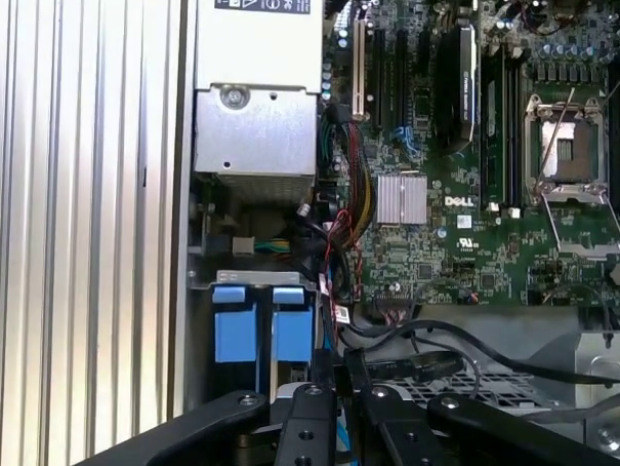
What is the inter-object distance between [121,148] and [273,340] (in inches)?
9.86

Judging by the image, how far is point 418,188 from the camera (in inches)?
14.15

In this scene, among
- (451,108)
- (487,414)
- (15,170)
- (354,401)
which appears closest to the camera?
(487,414)

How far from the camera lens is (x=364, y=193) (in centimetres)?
29.2

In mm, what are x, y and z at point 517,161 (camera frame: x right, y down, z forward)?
(185, -64, 364)

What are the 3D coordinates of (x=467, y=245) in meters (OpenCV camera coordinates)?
(0.143, 0.012, 0.368)

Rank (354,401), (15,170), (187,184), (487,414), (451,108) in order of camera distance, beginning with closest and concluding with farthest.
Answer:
1. (487,414)
2. (354,401)
3. (187,184)
4. (451,108)
5. (15,170)

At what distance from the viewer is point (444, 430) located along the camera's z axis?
93 millimetres

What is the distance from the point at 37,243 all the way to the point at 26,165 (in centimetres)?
7.0

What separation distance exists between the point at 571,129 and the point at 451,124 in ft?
0.487

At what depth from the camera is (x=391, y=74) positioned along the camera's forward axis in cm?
36.7

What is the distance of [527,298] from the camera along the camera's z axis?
0.372 m

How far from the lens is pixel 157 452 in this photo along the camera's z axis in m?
0.078

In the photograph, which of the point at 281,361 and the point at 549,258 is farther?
the point at 549,258

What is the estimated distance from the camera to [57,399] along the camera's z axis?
34.2 cm

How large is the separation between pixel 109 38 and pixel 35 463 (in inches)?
14.96

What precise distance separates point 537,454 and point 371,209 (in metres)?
0.229

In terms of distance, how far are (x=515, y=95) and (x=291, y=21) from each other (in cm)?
24.9

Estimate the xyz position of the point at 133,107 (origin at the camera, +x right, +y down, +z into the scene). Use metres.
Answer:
(-0.160, -0.114, 0.367)

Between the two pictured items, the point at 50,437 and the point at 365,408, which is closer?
the point at 365,408

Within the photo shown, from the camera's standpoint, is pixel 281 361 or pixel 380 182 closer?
pixel 281 361

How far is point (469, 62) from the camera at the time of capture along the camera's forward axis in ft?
0.991

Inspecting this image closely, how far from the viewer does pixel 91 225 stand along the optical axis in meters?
0.356
